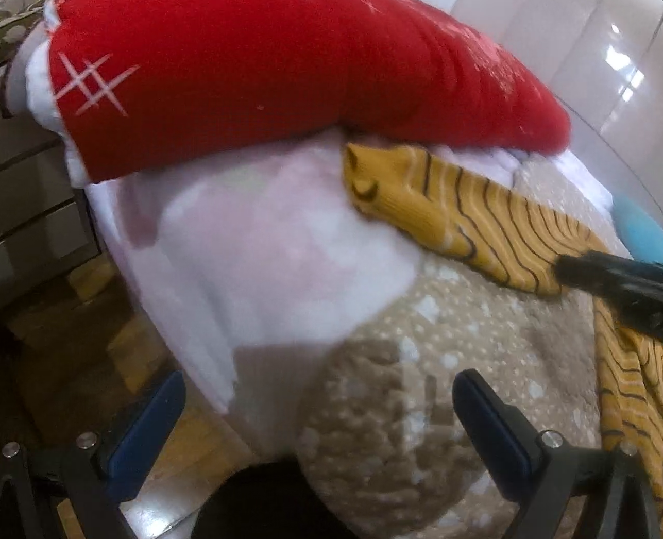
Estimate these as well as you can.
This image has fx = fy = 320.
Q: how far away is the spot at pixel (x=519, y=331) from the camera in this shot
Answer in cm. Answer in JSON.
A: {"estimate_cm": 19.6}
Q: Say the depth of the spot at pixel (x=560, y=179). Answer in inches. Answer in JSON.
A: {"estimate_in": 21.7}
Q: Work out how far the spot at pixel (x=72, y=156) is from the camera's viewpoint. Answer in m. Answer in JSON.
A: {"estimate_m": 0.112}
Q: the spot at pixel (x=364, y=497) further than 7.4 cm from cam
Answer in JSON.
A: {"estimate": true}
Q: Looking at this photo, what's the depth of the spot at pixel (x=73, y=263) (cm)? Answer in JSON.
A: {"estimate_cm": 59.7}
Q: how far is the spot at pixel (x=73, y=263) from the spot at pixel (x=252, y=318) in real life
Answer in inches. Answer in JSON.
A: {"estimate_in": 28.8}
